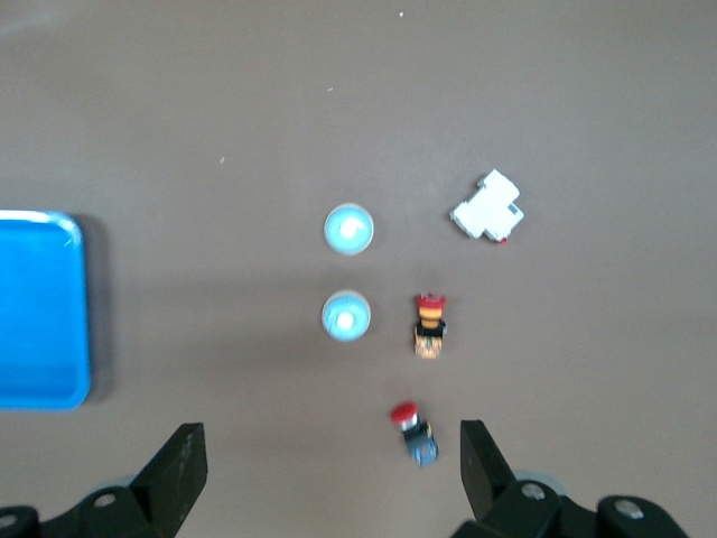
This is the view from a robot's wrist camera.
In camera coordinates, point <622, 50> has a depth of 533 millimetres.
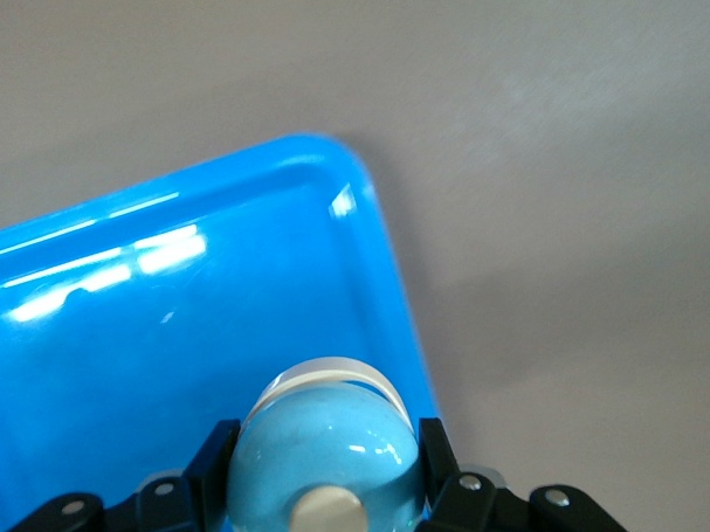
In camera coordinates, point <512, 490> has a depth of 275 millimetres.
